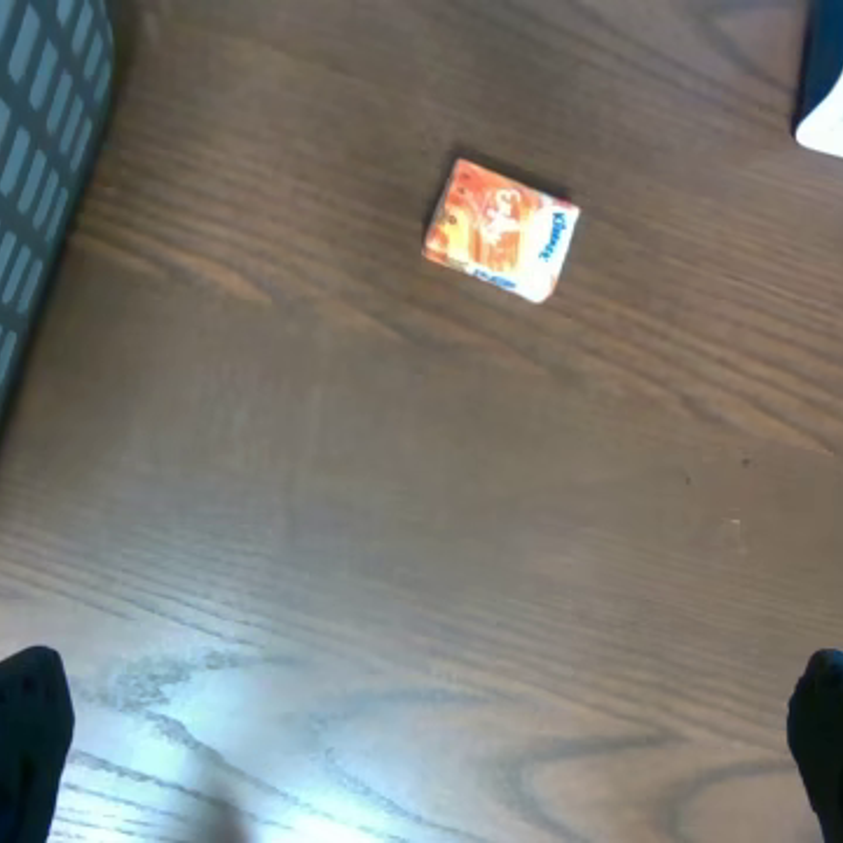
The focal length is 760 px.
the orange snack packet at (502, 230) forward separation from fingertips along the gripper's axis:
34.9 cm
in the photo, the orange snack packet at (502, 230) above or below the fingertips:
above
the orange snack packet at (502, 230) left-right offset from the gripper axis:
4.1 cm right
